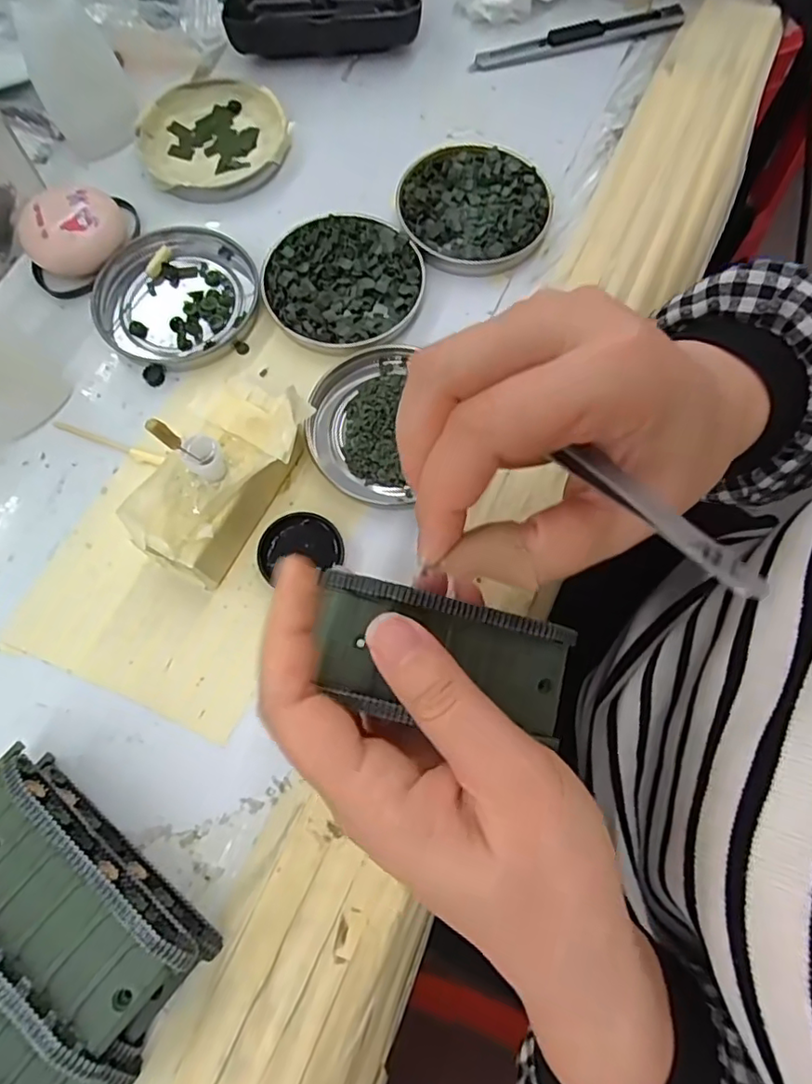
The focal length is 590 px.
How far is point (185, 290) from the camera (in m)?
0.292
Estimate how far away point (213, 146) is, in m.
0.322
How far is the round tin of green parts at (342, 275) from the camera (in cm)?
29.5
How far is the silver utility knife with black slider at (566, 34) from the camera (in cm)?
35.2
